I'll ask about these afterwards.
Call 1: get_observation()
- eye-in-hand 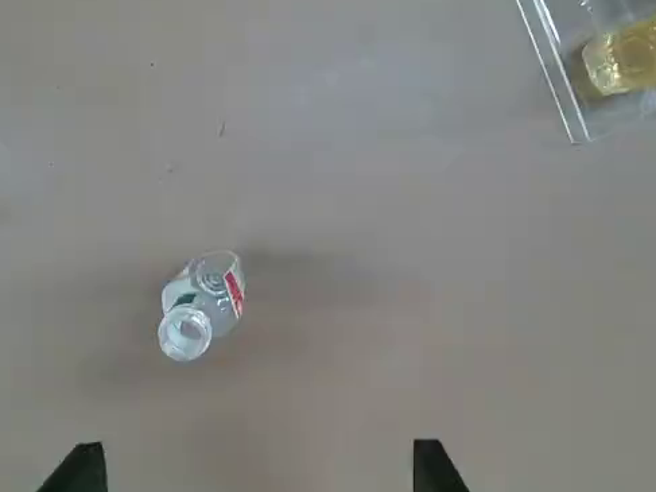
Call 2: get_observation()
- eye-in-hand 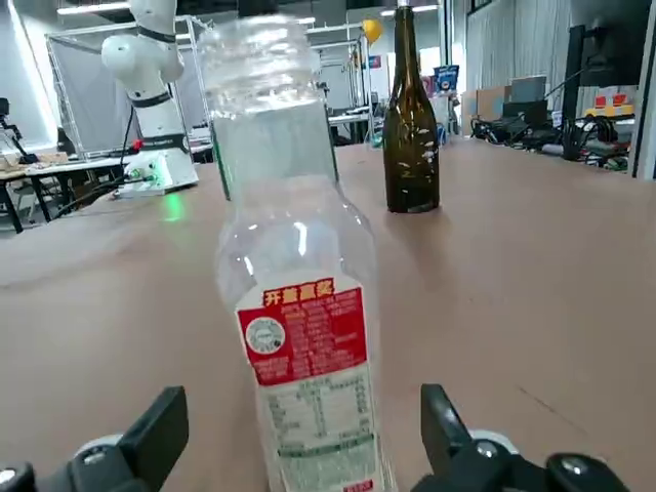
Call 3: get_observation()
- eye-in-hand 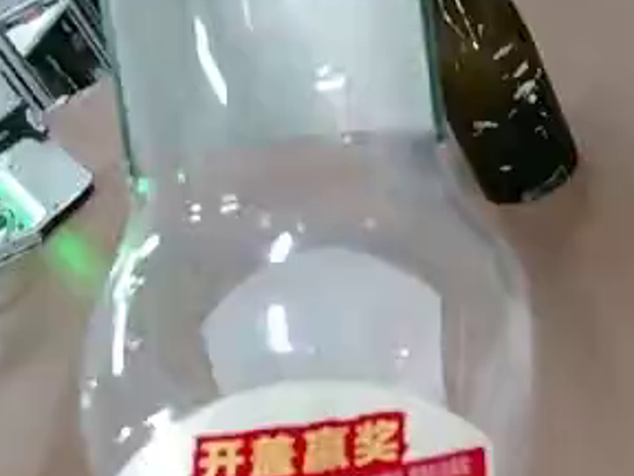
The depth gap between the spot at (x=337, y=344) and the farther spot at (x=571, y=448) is 35.7 cm.
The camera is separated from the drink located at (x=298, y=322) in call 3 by 9.7 cm.
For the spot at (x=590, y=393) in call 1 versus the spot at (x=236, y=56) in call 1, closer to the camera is the spot at (x=236, y=56) in call 1.
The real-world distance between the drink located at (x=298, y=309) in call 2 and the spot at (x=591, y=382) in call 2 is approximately 20.8 cm.
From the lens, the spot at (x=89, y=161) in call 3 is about 136.6 cm away.
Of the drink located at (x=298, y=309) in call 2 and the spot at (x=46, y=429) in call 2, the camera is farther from the spot at (x=46, y=429) in call 2.
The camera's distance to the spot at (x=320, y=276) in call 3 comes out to 10.0 cm.
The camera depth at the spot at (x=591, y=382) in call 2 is 23.5 cm.
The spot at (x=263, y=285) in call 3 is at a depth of 10.0 cm.
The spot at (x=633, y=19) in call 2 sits 103.9 cm from the camera.
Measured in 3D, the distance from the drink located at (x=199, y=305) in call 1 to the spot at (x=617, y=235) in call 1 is 46.6 cm.
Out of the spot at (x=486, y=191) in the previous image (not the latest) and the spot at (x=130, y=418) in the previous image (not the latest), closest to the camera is the spot at (x=130, y=418) in the previous image (not the latest).
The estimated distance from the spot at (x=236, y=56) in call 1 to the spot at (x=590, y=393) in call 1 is 55.8 cm.
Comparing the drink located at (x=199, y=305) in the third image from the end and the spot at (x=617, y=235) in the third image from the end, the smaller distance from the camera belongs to the drink located at (x=199, y=305) in the third image from the end.
